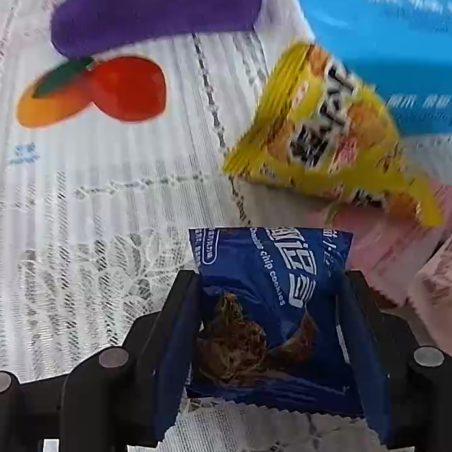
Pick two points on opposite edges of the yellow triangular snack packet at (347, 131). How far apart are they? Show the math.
True span ≈ 4.9 cm
Opposite edges: (330, 199), (361, 80)
Span in the image = sqrt((361 - 330)^2 + (199 - 80)^2) = 123 px
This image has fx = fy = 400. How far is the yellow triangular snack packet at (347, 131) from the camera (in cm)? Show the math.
Depth = focal length * true span / span in the image = 400 * 4.9 / 123 = 15.9 cm
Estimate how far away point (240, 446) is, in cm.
12.0
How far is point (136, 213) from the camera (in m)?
0.163
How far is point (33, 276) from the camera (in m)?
0.138
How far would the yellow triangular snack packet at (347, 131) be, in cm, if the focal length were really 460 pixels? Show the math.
Depth = focal length * true span / span in the image = 460 * 4.9 / 123 = 18.3 cm
